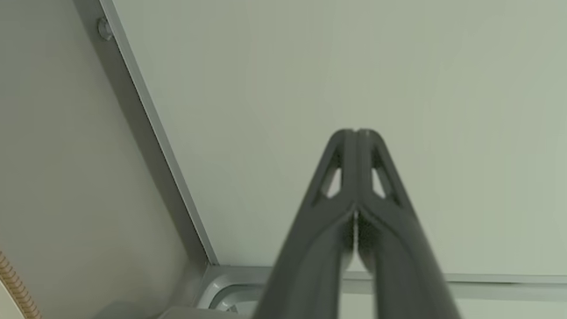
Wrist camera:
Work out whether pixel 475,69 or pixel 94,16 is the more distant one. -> Pixel 94,16.
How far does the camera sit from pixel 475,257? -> Approximately 79.0cm.
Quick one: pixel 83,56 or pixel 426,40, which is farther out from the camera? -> Pixel 83,56.
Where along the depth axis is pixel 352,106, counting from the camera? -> Approximately 64.7cm.
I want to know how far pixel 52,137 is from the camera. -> Approximately 64.6cm.
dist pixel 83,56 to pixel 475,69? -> Approximately 59.4cm.
